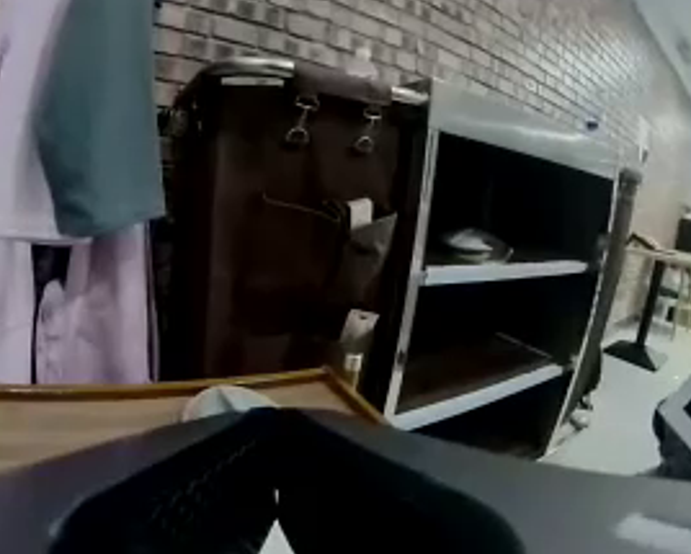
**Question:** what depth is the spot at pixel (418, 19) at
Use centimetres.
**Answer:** 106.3 cm.

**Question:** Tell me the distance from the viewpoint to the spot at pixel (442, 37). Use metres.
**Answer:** 1.139 m.

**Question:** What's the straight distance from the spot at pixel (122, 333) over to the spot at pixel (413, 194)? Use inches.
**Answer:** 18.3 in.

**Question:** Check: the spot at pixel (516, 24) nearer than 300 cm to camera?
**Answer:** Yes.

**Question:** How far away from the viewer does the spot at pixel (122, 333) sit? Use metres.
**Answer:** 0.448 m.

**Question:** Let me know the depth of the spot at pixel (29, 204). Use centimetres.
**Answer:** 29.2 cm.

